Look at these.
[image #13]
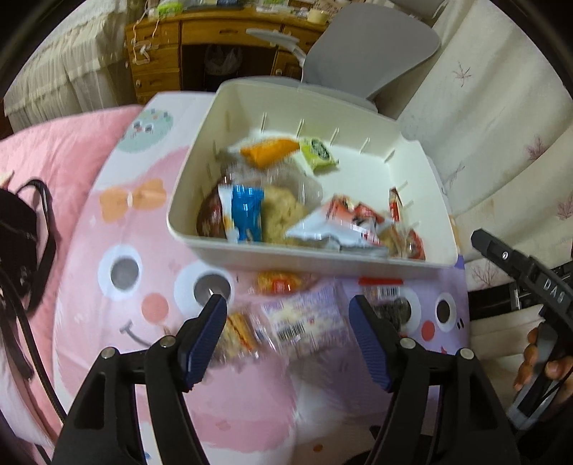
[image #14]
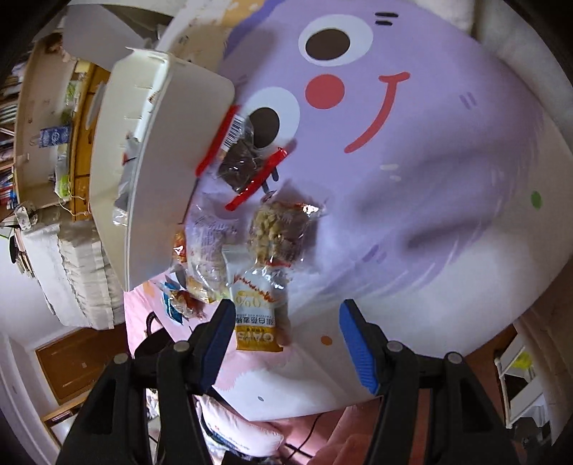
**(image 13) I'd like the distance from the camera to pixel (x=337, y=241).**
Close to 7.3 inches.

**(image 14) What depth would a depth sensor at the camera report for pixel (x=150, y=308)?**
I'd estimate 30.7 inches.

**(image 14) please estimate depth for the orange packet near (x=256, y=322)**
Close to 8.3 inches.

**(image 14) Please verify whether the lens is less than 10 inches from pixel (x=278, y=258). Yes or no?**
Yes.

